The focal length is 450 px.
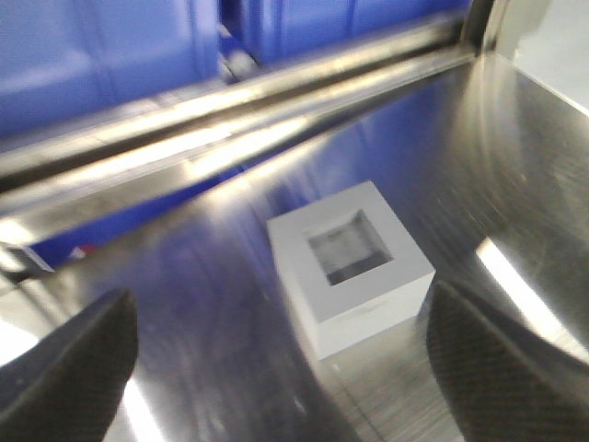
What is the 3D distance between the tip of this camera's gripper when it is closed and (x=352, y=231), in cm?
23.8

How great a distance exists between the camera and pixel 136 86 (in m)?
0.469

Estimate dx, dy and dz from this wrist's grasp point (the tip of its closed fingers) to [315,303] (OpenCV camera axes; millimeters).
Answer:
(20, 38, 187)

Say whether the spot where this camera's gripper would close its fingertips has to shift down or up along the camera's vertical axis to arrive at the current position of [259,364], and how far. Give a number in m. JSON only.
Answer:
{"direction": "down", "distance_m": 0.097}

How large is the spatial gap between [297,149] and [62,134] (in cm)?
23.1

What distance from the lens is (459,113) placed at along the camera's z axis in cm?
50.9

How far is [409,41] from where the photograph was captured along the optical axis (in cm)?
54.7

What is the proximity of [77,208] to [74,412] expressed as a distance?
1.216 feet

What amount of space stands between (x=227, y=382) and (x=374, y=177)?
0.781ft

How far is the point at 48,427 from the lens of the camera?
0.248ft

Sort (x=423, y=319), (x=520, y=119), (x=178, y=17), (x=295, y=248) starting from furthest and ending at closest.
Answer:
(x=520, y=119)
(x=178, y=17)
(x=423, y=319)
(x=295, y=248)

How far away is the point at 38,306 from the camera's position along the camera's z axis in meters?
0.412

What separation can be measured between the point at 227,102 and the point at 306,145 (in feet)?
0.314

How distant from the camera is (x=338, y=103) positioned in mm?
512

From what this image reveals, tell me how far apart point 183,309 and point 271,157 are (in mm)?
192

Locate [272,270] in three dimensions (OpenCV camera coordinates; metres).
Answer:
(-0.012, 0.060, 0.408)

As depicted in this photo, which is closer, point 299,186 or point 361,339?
point 361,339

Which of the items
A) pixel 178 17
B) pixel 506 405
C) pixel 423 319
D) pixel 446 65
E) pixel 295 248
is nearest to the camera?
pixel 506 405

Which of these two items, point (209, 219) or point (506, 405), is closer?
point (506, 405)

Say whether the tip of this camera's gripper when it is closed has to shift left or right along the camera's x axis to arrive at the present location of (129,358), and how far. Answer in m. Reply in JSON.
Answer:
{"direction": "left", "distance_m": 0.039}

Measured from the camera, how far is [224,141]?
464 millimetres

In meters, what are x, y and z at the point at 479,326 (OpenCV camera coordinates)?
(0.040, 0.026, 0.096)

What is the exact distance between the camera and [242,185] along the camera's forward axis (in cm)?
47.3

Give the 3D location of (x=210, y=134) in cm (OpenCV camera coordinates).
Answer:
(-7.8, -7.0, 46.8)

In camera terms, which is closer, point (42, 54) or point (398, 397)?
point (398, 397)

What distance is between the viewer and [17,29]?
0.374 metres

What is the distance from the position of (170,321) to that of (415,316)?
0.204 meters
